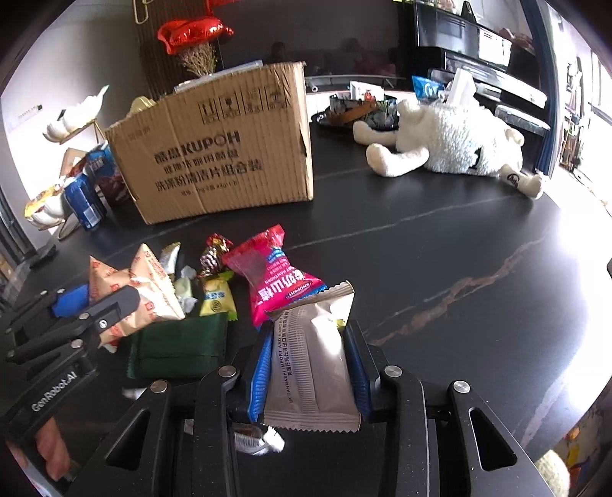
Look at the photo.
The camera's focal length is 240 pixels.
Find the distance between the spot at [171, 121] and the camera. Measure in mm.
167mm
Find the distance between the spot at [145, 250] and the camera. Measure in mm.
154mm
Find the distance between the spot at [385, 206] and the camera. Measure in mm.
248mm
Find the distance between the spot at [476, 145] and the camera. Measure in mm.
246mm
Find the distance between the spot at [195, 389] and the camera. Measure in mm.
70mm
